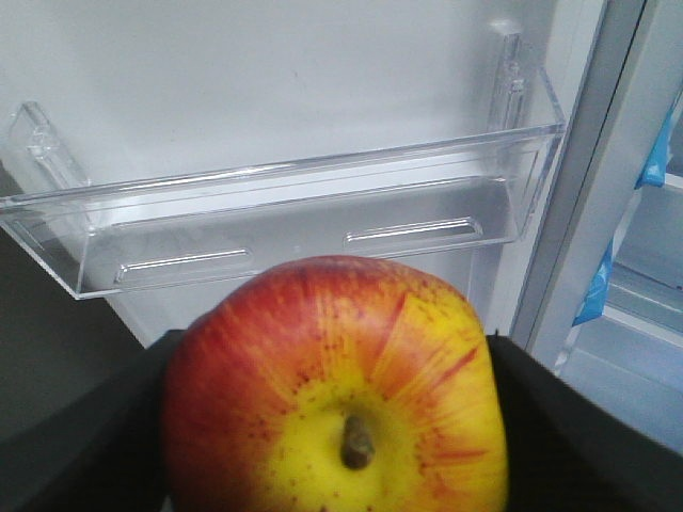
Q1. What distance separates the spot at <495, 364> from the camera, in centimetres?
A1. about 10.5 cm

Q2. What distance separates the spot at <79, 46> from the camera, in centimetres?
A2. about 28.5 cm

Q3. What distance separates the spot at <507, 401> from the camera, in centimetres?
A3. about 10.0 cm

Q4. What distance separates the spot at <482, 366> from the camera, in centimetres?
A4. about 9.6 cm

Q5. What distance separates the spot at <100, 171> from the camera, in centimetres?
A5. about 33.5 cm

